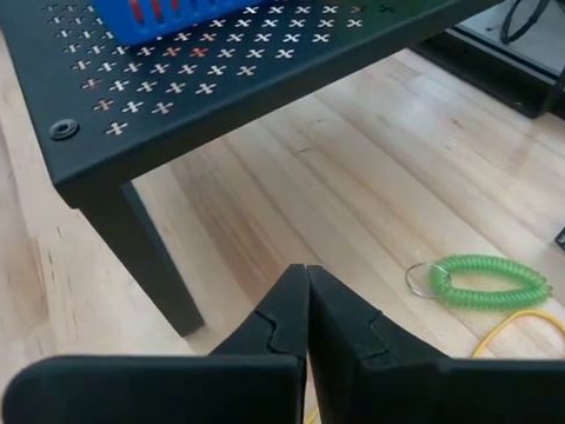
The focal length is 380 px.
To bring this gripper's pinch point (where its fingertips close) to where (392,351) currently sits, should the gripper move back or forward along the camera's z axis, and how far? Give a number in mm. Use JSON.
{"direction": "back", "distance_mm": 49}

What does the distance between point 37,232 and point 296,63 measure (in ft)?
0.791

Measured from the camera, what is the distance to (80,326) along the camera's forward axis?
8.93 inches

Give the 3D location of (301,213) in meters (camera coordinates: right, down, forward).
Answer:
(0.013, 0.001, 0.265)

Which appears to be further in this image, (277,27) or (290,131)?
(290,131)

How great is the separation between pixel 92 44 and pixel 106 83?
3.3 cm

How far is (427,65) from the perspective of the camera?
35.6 cm

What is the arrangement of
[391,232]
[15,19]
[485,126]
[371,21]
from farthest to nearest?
[485,126], [391,232], [15,19], [371,21]

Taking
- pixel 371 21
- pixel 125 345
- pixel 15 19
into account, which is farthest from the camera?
pixel 125 345

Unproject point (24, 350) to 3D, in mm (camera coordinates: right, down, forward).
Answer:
(-153, 82, 220)

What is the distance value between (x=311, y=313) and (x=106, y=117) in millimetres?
93

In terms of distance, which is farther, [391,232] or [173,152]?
[391,232]

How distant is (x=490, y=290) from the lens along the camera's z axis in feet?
0.721

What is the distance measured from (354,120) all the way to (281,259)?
0.142 m

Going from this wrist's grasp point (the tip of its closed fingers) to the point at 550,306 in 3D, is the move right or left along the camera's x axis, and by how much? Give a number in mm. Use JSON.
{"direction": "right", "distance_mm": 140}

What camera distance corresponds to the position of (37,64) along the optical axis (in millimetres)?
150

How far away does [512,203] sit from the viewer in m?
0.256

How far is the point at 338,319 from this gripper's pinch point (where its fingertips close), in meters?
0.037

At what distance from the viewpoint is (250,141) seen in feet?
1.025

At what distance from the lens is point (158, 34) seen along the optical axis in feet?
0.488

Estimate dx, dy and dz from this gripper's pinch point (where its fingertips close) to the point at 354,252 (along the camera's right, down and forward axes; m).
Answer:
(0.037, 0.007, 0.134)

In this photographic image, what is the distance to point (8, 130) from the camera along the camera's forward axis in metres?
0.350

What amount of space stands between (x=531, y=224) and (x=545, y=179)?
0.141ft

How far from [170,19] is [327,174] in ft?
0.544

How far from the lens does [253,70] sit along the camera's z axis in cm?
13.3

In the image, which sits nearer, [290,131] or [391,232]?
[391,232]

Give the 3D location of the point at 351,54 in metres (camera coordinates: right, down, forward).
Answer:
(0.025, -0.057, 0.139)
